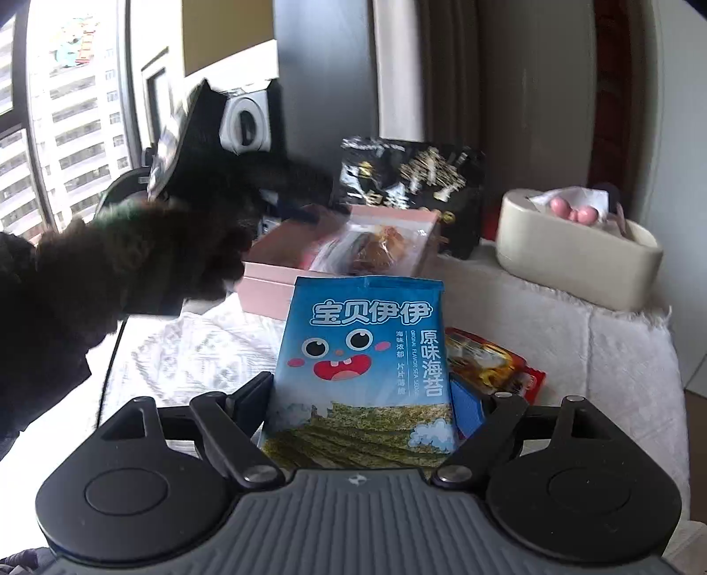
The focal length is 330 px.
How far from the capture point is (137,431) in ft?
0.219

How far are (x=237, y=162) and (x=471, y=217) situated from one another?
332 mm

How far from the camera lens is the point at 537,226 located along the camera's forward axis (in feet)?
1.163

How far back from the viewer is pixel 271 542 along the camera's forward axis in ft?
0.126

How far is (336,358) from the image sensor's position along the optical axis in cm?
12.1

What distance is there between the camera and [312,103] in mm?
673

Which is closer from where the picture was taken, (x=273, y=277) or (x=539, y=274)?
(x=273, y=277)

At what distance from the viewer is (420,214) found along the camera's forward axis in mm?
429

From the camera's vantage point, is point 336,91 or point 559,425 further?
point 336,91

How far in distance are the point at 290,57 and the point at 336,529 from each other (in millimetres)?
869

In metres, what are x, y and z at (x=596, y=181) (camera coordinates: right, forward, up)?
(0.812, 0.852, 0.400)

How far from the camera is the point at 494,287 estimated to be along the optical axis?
1.282 ft

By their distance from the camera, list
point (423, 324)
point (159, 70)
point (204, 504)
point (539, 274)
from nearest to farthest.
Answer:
point (204, 504) → point (423, 324) → point (539, 274) → point (159, 70)

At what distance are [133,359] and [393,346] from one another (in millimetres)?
311

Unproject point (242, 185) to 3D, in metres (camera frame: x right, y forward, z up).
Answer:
(-0.081, 0.214, 0.080)

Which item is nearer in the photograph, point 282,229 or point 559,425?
point 559,425

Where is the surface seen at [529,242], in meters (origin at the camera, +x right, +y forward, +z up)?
(0.216, 0.372, 0.071)

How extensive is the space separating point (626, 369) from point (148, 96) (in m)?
2.043

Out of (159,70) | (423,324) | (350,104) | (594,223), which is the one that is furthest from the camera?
(159,70)

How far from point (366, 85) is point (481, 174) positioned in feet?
1.047

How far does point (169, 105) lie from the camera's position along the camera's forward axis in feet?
3.850

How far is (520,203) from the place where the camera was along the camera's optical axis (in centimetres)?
37.5

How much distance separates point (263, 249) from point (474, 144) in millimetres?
595
